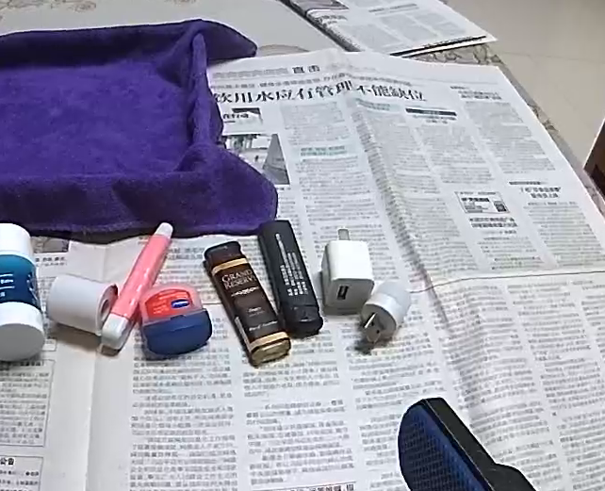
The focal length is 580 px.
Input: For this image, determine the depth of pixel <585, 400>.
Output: Somewhere near 30.5 centimeters.
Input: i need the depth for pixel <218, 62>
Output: About 49.6 centimeters from the camera.
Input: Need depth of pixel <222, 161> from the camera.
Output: Maybe 34.9 centimeters.
